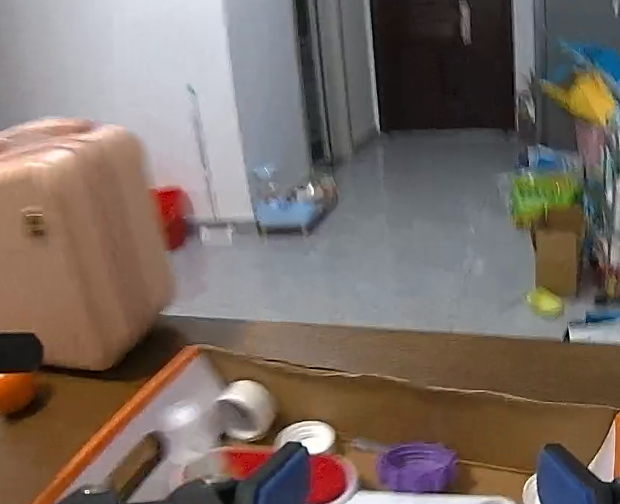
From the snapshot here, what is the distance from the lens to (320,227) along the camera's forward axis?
2986mm

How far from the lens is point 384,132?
4.80 metres

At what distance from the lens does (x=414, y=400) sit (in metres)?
0.36

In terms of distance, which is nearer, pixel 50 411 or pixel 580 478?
pixel 580 478

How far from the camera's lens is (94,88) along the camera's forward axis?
2.98 m

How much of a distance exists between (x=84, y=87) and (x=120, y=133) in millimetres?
2841

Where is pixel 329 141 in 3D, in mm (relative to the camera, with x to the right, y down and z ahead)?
(120, -799, 3977)

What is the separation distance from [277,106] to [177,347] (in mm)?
2774

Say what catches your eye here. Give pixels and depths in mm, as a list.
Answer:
- orange-rimmed box [141, 405]: 384 mm

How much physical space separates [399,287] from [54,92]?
2.44m

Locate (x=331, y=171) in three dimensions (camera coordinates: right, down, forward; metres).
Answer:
(0.147, -0.578, 3.966)

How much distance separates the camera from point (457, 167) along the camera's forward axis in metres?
3.67

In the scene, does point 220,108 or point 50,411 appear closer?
point 50,411

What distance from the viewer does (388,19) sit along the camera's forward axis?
4.38 metres

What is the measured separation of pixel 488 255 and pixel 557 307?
57.4 centimetres

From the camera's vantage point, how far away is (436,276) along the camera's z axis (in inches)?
89.55

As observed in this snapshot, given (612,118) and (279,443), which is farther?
(612,118)

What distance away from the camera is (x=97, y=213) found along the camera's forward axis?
0.51 meters
